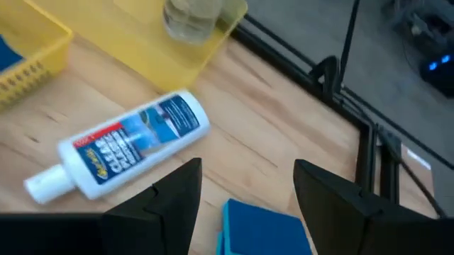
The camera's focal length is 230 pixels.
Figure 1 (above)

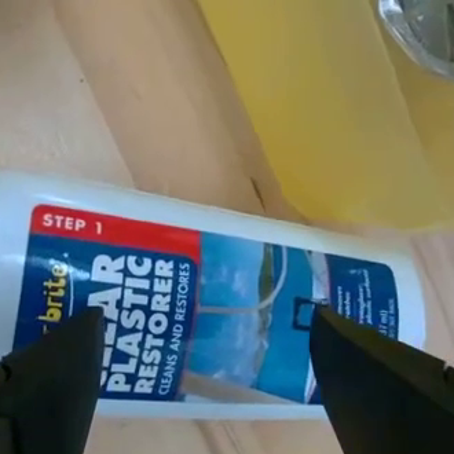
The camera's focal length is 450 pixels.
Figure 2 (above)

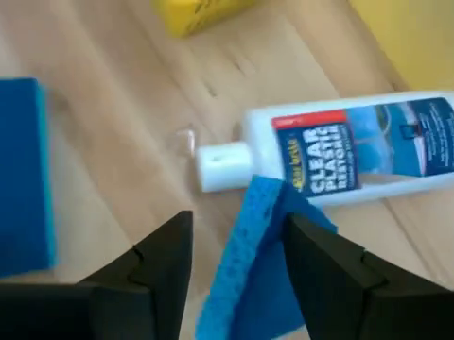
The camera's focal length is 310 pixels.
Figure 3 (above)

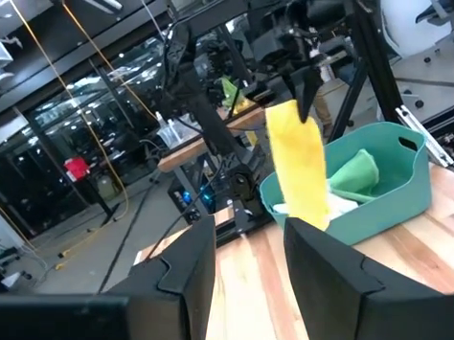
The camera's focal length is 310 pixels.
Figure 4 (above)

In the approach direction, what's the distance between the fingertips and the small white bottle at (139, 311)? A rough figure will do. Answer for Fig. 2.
Roughly 0.01 m ahead of the tips.
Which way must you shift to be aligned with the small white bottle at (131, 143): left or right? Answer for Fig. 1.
My answer: left.
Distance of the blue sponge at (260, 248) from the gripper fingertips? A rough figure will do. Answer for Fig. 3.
Close to 0.01 m.
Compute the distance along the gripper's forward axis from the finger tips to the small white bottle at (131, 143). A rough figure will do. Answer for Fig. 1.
Around 0.12 m forward.
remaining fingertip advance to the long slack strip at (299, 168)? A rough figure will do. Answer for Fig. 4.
0.37 m.
